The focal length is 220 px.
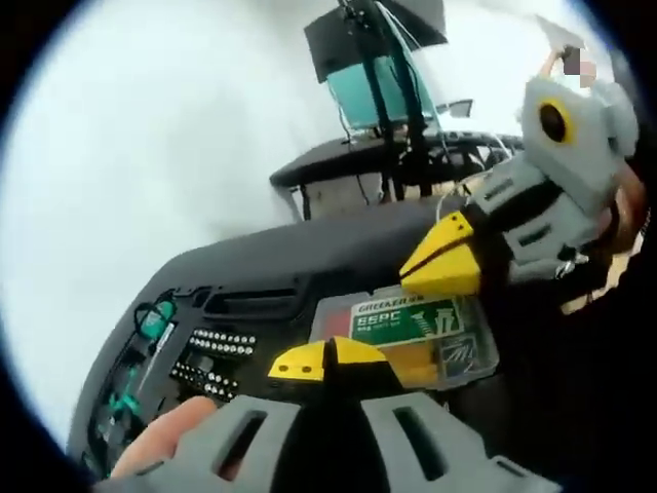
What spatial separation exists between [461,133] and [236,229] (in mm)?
780

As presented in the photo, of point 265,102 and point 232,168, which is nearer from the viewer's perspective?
point 232,168

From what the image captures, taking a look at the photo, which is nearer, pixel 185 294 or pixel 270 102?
pixel 185 294

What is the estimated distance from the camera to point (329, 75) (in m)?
0.683

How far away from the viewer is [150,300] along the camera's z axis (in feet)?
0.891

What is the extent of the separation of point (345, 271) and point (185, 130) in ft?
2.352

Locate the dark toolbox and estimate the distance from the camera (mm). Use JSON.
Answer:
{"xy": [258, 276], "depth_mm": 212}

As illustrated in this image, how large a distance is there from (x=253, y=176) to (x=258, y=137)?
9.09 inches

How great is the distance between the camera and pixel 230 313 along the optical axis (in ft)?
0.558

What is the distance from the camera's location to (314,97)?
1721 mm

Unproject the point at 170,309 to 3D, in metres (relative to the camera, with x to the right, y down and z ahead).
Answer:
(-0.191, 0.076, 0.196)

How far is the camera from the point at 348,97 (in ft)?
2.291

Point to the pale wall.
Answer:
(133, 154)

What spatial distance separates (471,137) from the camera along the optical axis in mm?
235

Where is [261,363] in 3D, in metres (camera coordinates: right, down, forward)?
(-0.047, 0.078, 0.123)

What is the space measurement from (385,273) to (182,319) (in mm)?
210

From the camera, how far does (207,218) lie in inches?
25.08

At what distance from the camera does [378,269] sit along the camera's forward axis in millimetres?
175

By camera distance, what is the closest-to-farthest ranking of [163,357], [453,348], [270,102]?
[453,348] < [163,357] < [270,102]
